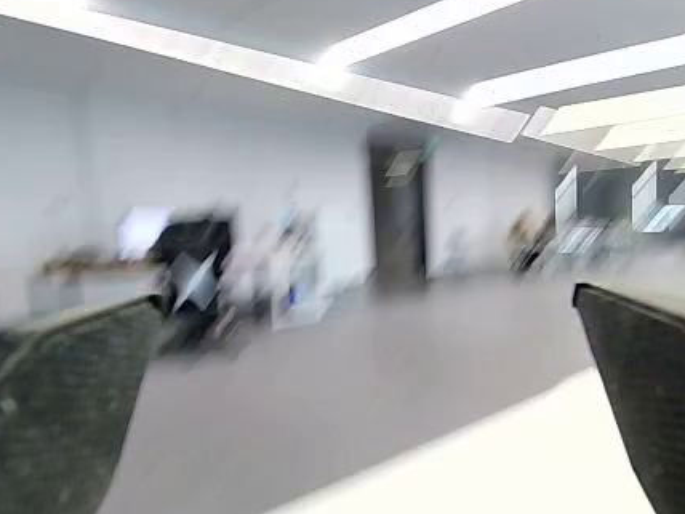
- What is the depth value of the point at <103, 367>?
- Somewhere near 0.073 meters.
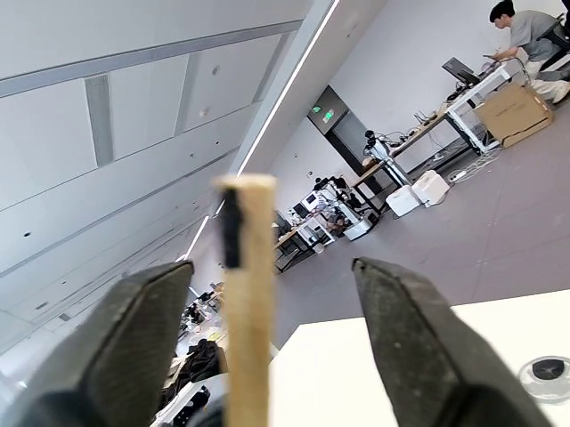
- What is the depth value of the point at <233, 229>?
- Somewhere near 0.076 meters.
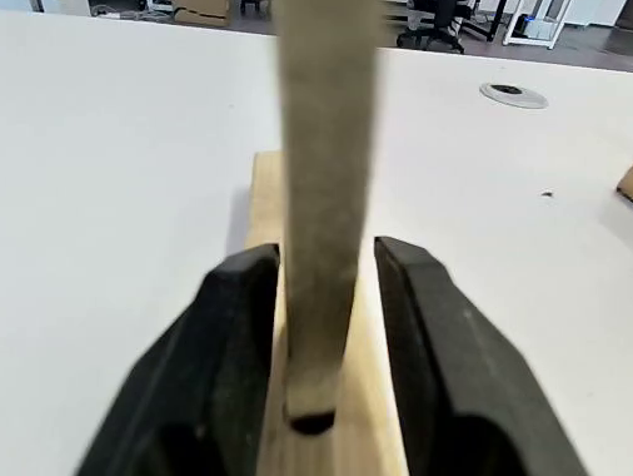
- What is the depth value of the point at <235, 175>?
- Somewhere near 0.218 meters.
